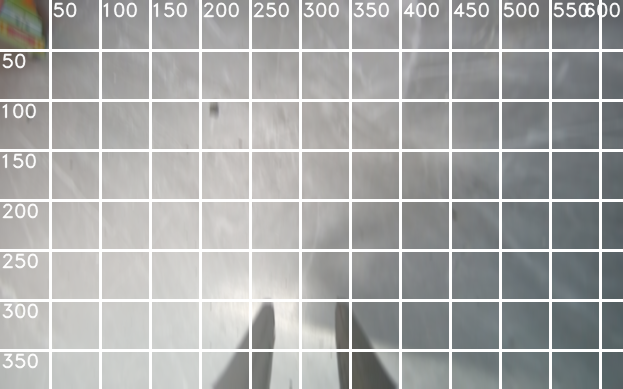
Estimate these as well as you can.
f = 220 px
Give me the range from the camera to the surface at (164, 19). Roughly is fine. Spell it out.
Fifteen centimetres.
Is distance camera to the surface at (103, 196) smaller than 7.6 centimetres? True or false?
False.
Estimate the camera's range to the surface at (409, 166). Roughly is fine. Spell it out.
Eleven centimetres.
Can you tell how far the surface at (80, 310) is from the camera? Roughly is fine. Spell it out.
Sixteen centimetres.
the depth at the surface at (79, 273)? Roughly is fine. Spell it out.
Sixteen centimetres.
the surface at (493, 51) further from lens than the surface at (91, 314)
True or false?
False.
